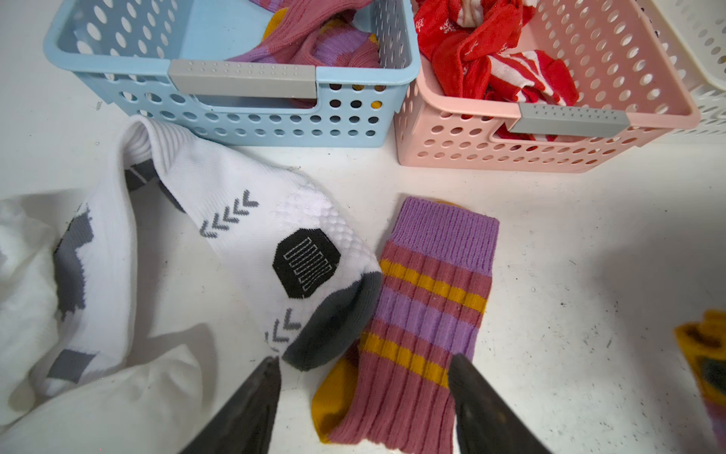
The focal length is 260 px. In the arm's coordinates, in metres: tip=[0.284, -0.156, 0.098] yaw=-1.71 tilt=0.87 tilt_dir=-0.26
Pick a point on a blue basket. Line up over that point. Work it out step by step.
Blue basket: at (117, 41)
Going straight down, the gripper lands at: (346, 354)
Offset right in the picture ≈ -0.164 m
Offset up in the picture ≈ 0.186 m
Picture right, in the arm's axes = (cos(yaw), sin(yaw)) = (cos(-1.71), sin(-1.71)) = (-0.139, -0.990)
Picture up, in the arm's axes = (-sin(yaw), cos(yaw)) = (0.990, -0.139)
Move = offset right × picture right + offset up × picture up = -0.164 × (-0.139, -0.990) + 0.186 × (0.990, -0.139) = (0.207, 0.137) m
Goal = tip + move = (0.284, -0.156) + (0.207, 0.137) = (0.491, -0.019) m
Distance to move = √(0.207² + 0.137²) = 0.248 m
Lined up before the move (within 0.02 m)? 0.248 ≥ 0.02, so no
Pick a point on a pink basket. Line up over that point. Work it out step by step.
Pink basket: at (596, 33)
Going straight down, the gripper lands at: (346, 354)
Offset right in the picture ≈ 0.240 m
Offset up in the picture ≈ 0.268 m
Picture right, in the arm's axes = (cos(yaw), sin(yaw)) = (cos(-1.71), sin(-1.71)) = (-0.139, -0.990)
Picture up, in the arm's axes = (-sin(yaw), cos(yaw)) = (0.990, -0.139)
Move = offset right × picture right + offset up × picture up = 0.240 × (-0.139, -0.990) + 0.268 × (0.990, -0.139) = (0.232, -0.275) m
Goal = tip + move = (0.284, -0.156) + (0.232, -0.275) = (0.516, -0.431) m
Distance to move = √(0.232² + (-0.275)²) = 0.360 m
Lined up before the move (within 0.02 m)? 0.360 ≥ 0.02, so no
